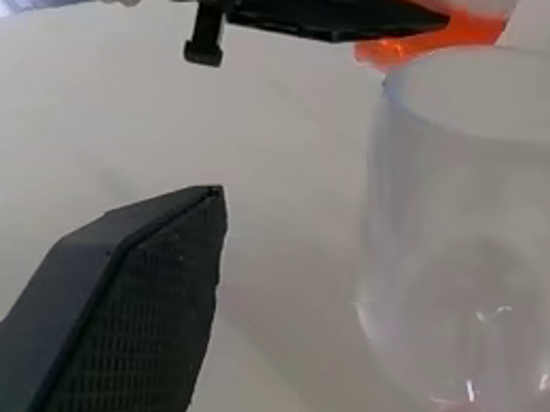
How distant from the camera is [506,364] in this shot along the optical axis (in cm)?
20.1

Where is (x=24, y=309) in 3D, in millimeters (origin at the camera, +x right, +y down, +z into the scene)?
(-20, 8, 74)

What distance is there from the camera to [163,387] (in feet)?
0.28

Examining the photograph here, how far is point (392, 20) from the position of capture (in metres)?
0.28

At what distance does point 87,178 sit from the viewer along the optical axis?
0.50 metres

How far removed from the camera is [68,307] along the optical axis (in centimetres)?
7.3

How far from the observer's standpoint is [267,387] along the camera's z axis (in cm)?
35.6

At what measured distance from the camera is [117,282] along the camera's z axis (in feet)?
0.25

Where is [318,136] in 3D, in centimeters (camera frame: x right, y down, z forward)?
(2.8, -4.3, 52.8)

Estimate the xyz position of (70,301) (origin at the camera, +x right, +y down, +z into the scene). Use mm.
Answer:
(-16, 8, 73)

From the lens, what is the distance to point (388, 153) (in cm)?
19.6

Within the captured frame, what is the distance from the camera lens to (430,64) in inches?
7.73
